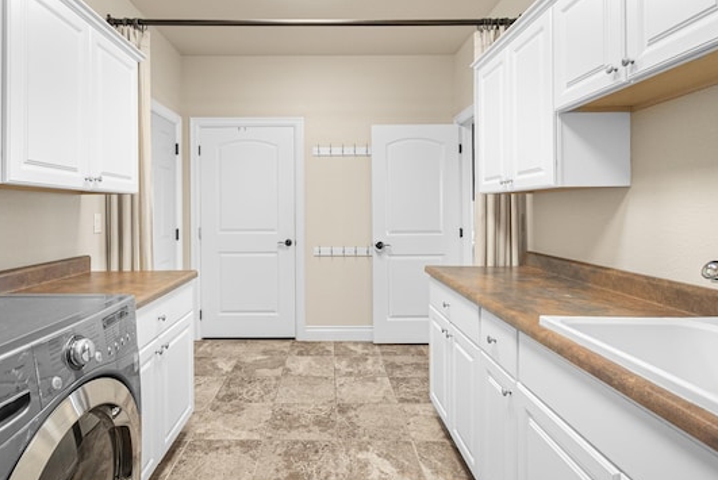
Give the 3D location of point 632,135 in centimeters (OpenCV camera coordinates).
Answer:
(112, -43, 182)

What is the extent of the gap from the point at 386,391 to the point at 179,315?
153 centimetres

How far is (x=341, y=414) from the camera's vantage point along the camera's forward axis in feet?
8.64

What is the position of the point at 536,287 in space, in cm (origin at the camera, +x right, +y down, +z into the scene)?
(79, 21, 199)

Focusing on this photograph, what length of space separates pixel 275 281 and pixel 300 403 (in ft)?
4.80

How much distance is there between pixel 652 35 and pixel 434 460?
6.54 ft

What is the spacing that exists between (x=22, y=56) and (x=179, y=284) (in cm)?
115

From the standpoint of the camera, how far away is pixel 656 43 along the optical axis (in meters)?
1.23

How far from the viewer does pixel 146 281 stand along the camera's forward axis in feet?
6.66

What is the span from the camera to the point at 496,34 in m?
2.64

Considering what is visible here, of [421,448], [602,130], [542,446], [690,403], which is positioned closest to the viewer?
[690,403]

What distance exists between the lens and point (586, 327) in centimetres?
135

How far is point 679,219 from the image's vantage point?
1592 mm

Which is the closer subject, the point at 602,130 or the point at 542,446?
the point at 542,446

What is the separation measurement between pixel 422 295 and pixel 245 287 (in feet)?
5.46

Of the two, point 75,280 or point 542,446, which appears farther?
point 75,280

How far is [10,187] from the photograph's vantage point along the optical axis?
160 centimetres

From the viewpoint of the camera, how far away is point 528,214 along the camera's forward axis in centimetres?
274

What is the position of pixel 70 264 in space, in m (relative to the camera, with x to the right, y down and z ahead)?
(-1.53, 0.13, 2.15)

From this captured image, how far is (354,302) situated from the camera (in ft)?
13.4

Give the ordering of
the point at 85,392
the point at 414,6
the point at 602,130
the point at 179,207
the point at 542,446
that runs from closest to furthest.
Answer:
the point at 85,392
the point at 542,446
the point at 602,130
the point at 414,6
the point at 179,207

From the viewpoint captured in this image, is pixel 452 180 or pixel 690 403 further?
pixel 452 180

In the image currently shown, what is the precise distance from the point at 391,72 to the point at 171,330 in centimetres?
308
